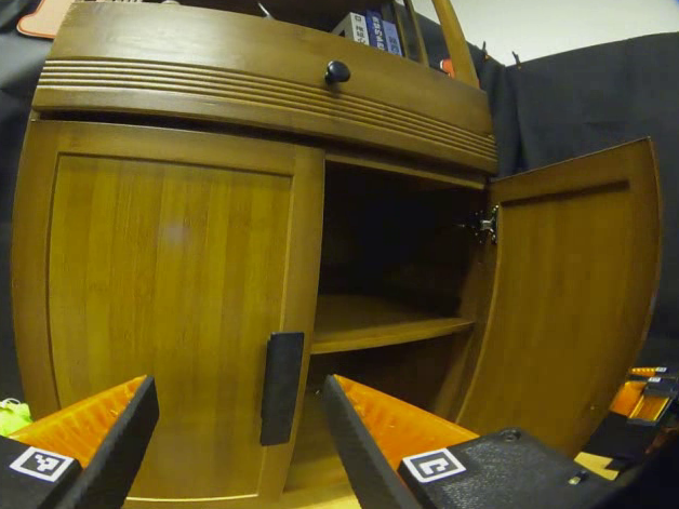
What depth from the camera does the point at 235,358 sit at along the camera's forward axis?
0.917ft

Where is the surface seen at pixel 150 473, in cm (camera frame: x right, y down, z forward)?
(-16.5, 26.6, 24.8)

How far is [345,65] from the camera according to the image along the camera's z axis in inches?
11.59

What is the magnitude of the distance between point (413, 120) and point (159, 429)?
441mm

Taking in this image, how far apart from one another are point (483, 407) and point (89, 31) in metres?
0.678

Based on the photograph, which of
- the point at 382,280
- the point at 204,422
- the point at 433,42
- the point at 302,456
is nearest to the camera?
the point at 204,422

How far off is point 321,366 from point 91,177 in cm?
71.0

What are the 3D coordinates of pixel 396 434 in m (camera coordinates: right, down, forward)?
(0.025, 0.073, 0.108)

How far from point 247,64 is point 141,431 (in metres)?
0.323

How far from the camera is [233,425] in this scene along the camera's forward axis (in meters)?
0.284

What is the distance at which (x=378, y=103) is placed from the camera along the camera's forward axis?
0.333 metres

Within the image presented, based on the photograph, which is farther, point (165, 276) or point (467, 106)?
point (467, 106)

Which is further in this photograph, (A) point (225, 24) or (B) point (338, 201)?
(B) point (338, 201)

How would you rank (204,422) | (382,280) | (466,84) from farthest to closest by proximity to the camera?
(382,280) > (466,84) > (204,422)

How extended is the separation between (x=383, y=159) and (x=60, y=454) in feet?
1.201

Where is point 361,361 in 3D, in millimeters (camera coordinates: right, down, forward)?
(59, 263, 727)

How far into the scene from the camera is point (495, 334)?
425mm

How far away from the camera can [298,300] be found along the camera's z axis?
0.305 metres

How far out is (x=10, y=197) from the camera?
389 millimetres

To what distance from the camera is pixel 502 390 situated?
15.68 inches

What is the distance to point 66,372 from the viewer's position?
0.204m

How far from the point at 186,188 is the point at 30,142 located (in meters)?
0.141

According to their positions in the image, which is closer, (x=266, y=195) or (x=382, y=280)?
(x=266, y=195)
